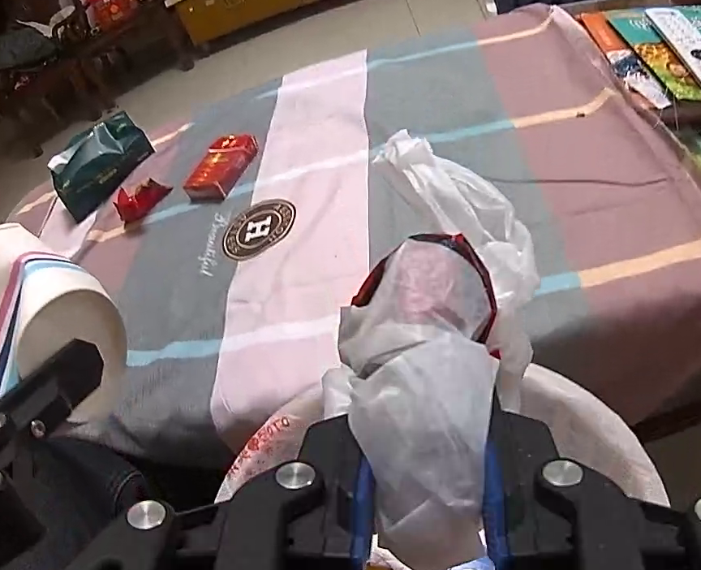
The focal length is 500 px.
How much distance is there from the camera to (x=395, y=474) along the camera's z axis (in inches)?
3.44

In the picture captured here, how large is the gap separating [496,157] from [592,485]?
405 mm

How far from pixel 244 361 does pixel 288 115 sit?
0.360 m

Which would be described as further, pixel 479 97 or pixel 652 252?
pixel 479 97

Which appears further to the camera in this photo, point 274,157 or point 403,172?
point 274,157

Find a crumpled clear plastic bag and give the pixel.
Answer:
[438, 377]

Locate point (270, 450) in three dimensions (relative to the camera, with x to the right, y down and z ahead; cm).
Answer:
(-5.7, 11.1, 32.4)

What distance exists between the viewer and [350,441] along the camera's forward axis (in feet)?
0.303

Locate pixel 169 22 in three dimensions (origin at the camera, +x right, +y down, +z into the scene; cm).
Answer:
(-97.8, -129.9, 218.3)

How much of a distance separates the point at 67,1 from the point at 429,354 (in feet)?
11.109

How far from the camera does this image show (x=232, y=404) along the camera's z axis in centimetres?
36.5

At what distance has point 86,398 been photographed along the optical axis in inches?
5.77

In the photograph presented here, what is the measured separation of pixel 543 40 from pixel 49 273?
1.965ft

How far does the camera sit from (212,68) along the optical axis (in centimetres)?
222.7

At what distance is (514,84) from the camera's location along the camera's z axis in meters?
0.500

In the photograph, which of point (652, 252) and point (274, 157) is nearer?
point (652, 252)

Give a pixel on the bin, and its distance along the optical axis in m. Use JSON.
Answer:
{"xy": [608, 442], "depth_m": 0.244}

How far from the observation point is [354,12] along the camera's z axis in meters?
2.098

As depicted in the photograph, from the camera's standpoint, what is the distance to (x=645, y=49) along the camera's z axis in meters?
0.423
